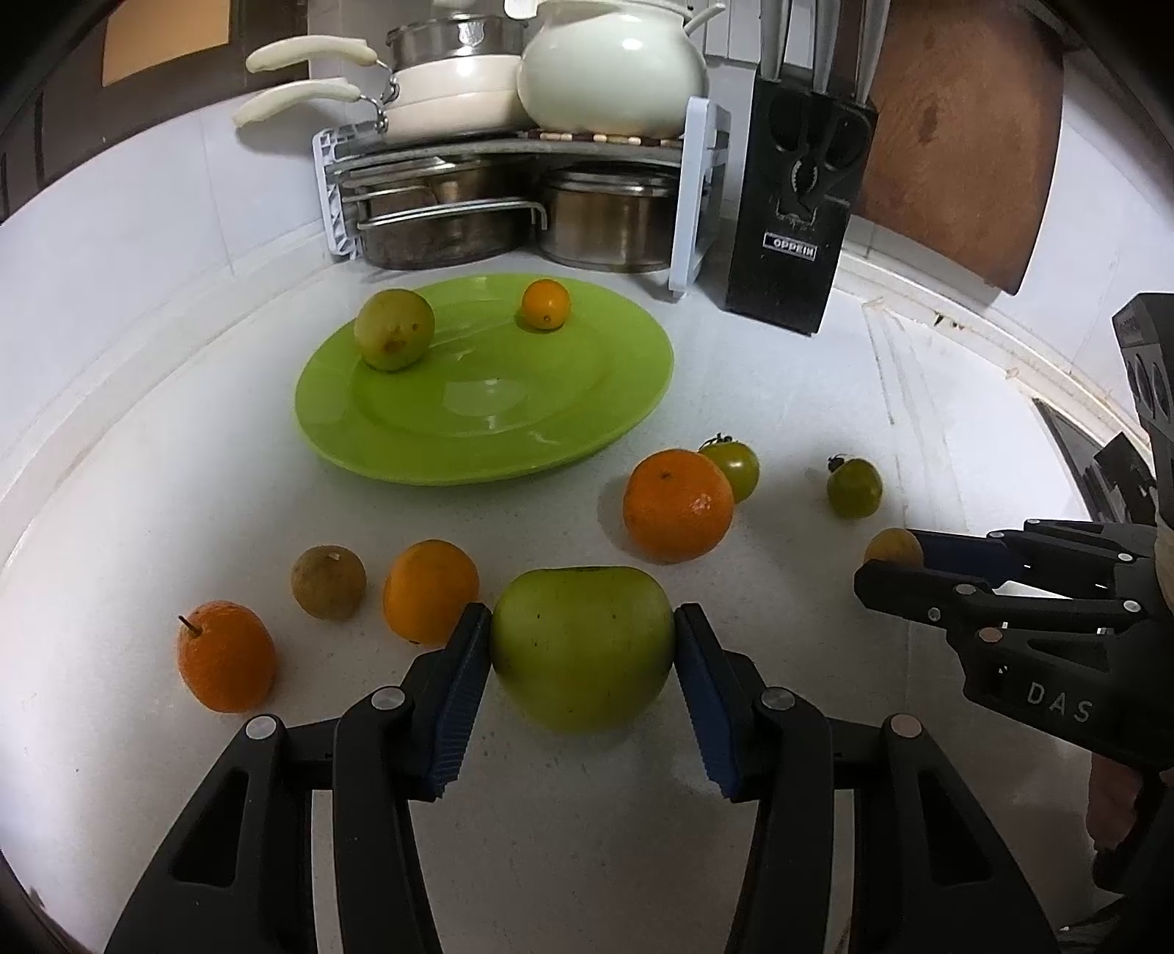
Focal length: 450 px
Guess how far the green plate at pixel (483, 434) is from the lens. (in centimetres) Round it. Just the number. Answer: 21
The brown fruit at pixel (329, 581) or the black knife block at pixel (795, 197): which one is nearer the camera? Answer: brown fruit
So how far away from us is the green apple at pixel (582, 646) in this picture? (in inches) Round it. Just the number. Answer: 4
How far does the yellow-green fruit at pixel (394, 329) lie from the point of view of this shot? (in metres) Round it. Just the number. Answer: 0.22
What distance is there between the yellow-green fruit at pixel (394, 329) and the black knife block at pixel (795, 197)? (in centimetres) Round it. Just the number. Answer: 29
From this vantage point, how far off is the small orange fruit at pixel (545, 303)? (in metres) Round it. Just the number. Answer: 0.26
